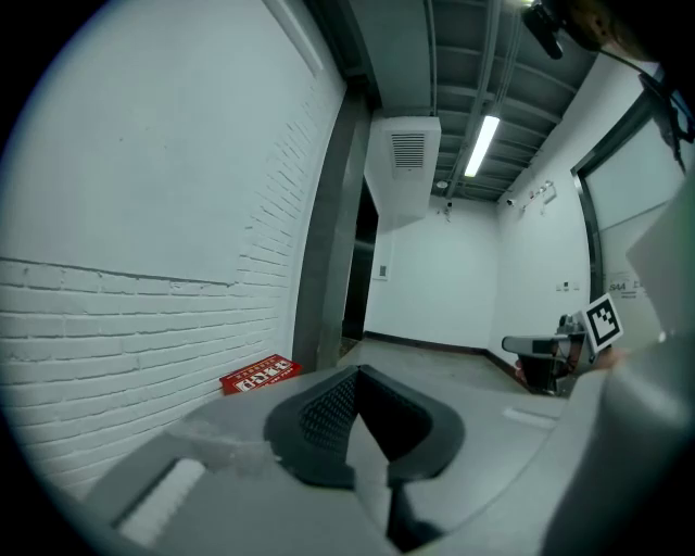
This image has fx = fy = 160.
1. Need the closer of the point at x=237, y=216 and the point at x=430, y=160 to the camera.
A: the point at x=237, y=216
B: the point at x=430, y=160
A: the point at x=237, y=216
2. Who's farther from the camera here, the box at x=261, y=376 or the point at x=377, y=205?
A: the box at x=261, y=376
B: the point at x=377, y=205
B: the point at x=377, y=205
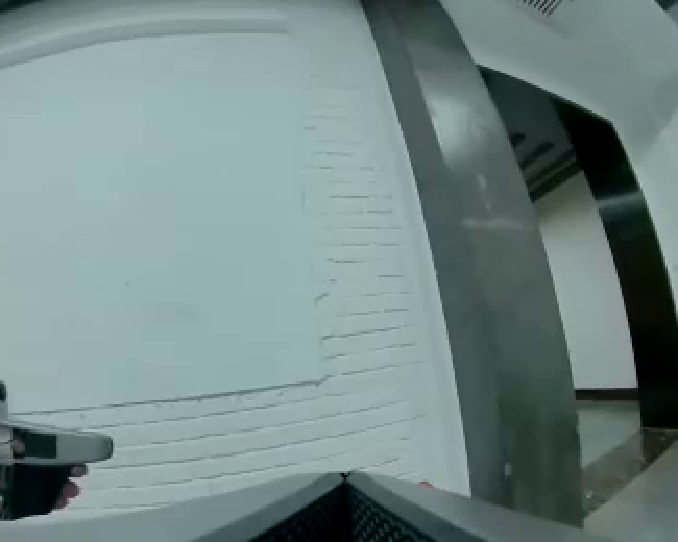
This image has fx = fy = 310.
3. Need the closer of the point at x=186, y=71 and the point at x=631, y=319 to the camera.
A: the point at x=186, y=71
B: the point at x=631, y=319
A: the point at x=186, y=71
